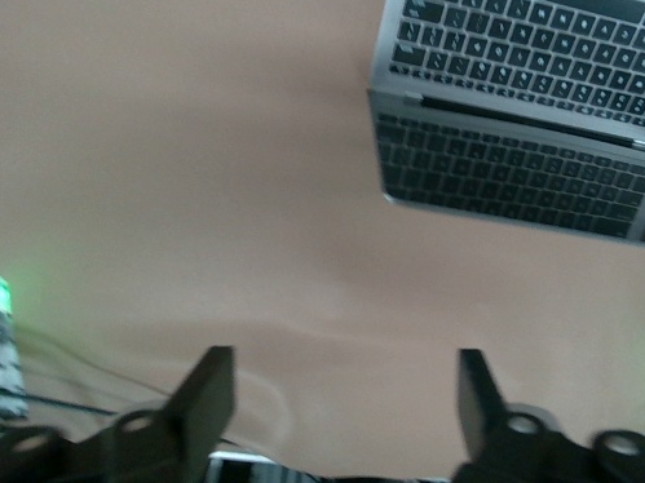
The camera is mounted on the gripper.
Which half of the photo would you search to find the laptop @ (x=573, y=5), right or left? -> right
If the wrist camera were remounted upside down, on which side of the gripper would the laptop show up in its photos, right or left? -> left
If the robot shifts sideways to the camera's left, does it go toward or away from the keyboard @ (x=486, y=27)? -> away from
